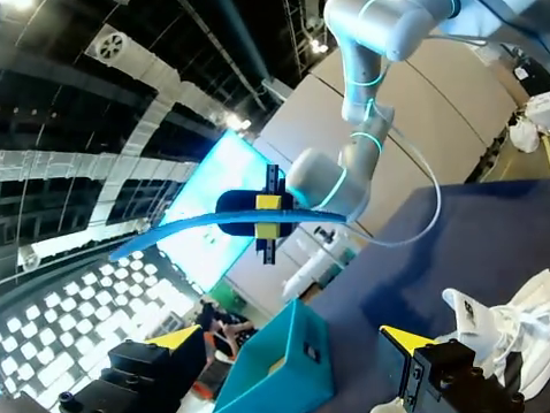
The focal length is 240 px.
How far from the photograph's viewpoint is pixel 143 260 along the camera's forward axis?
6595mm

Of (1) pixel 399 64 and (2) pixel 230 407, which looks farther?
(1) pixel 399 64

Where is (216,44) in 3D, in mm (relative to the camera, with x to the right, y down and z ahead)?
(-1308, -3577, 4355)

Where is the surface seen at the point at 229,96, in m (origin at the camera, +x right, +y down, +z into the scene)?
(-1.257, -3.026, 6.084)

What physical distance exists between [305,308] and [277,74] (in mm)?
6856

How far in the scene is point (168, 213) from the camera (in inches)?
66.77

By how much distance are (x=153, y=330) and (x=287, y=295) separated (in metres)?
2.025

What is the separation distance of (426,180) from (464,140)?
63.8cm

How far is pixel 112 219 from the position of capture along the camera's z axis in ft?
17.918

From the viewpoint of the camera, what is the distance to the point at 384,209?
214.2 centimetres

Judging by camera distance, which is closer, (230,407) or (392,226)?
(230,407)

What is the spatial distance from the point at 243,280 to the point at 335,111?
2.038m

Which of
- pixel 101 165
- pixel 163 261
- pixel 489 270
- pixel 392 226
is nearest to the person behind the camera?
pixel 489 270

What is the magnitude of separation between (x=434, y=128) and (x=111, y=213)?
264.28 inches

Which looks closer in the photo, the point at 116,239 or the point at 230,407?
the point at 230,407

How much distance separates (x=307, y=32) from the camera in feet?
17.634

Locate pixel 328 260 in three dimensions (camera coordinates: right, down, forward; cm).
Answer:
(44.8, 45.0, 196.9)

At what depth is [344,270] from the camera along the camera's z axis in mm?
997

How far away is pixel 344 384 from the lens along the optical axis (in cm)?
39.4

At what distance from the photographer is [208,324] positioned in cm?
217.9

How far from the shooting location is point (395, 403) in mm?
176

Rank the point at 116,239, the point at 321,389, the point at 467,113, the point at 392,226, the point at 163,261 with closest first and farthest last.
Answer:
the point at 321,389 → the point at 392,226 → the point at 467,113 → the point at 116,239 → the point at 163,261

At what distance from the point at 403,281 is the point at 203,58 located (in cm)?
557.5
